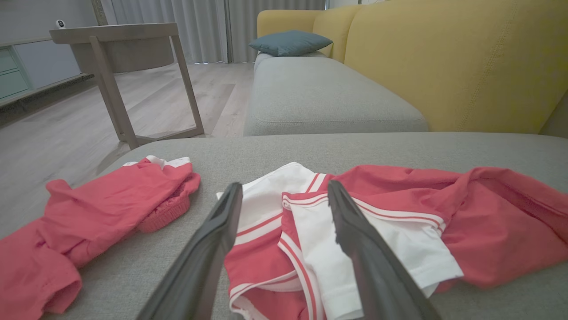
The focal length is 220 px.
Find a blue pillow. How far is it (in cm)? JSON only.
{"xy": [290, 43], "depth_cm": 152.5}
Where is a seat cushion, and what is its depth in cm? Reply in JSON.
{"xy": [314, 97], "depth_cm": 69.5}
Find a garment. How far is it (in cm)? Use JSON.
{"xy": [133, 199], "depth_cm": 23.9}
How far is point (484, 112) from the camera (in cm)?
57.0
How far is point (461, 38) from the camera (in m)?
0.57
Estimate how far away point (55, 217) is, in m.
0.21
